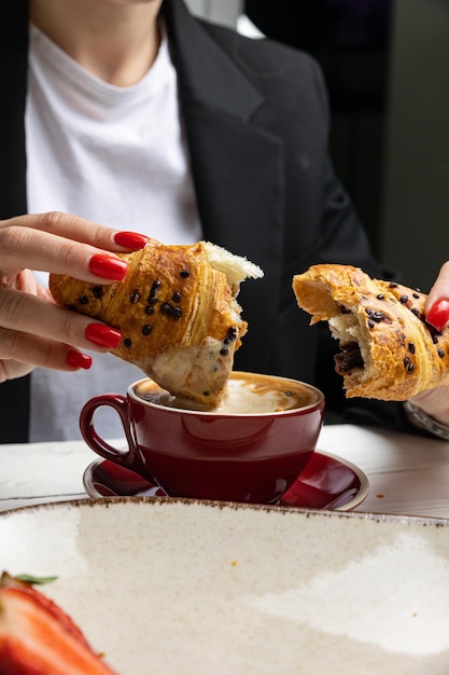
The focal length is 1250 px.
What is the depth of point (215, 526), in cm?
56.7
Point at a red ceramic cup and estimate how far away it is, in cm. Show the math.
Location: (215, 437)
Endpoints: (84, 439), (317, 437)
Apparent span = sqrt((317 - 84)**2 + (439 - 437)**2) = 233 px
Actual span ~ 11.9 cm
Depth = focal length * actual span / apparent span = 1250 * 11.9 / 233 = 63.8 cm
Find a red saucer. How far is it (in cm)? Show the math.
Location: (305, 492)
Endpoints: (83, 481), (367, 485)
Apparent span = sqrt((367 - 83)**2 + (485 - 481)**2) = 284 px
Actual span ~ 15.4 cm
Depth = focal length * actual span / apparent span = 1250 * 15.4 / 284 = 67.8 cm
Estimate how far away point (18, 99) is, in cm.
97.7
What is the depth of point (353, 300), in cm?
65.5
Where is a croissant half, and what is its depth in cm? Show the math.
Location: (172, 315)
Endpoints: (52, 274), (239, 343)
Apparent span = sqrt((239 - 52)**2 + (343 - 274)**2) = 199 px
Actual span ~ 10.3 cm
Depth = focal length * actual span / apparent span = 1250 * 10.3 / 199 = 64.7 cm
